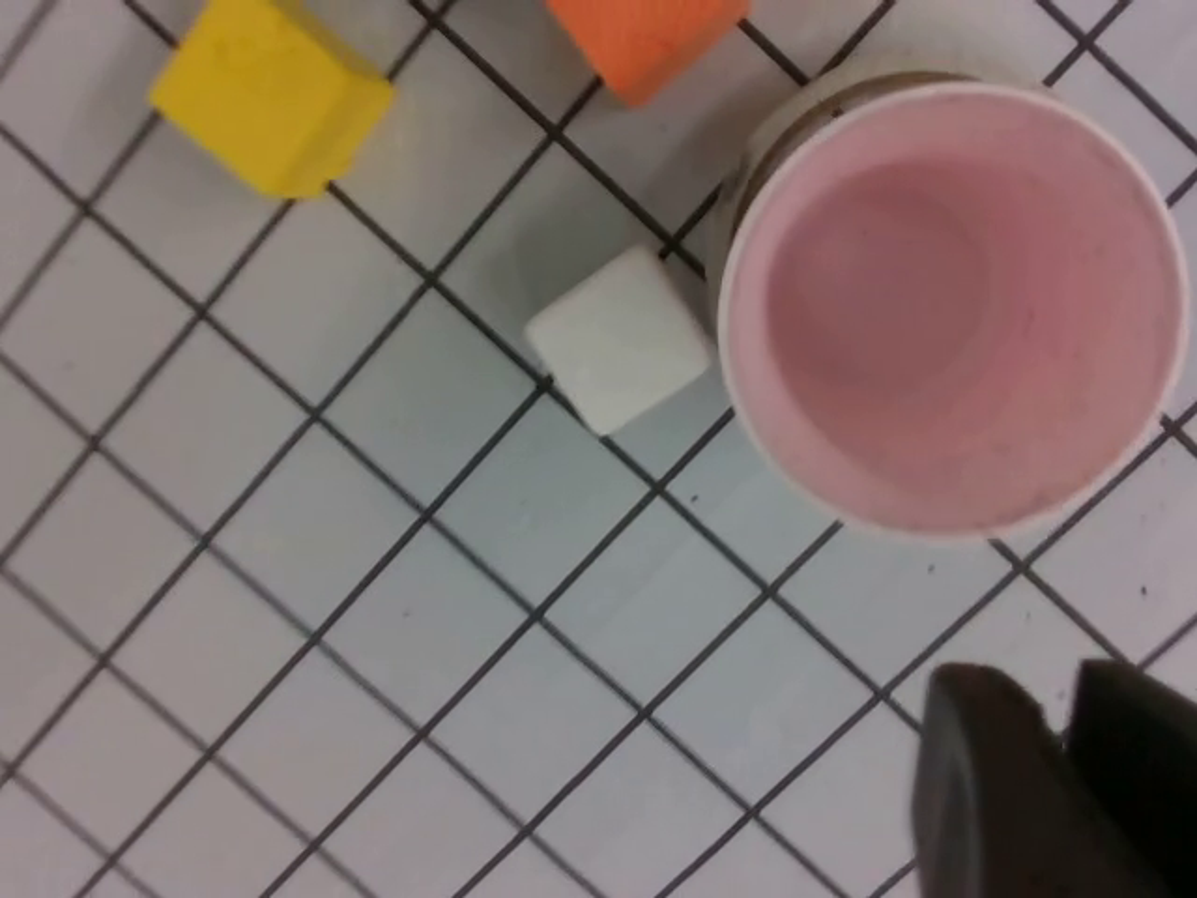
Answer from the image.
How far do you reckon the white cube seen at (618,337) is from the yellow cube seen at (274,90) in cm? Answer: 9.5 centimeters
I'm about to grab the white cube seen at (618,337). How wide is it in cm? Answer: 3.5 centimeters
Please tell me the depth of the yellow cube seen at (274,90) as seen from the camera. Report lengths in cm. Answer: 25.7 centimeters
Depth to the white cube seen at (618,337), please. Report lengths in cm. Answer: 26.3 centimeters
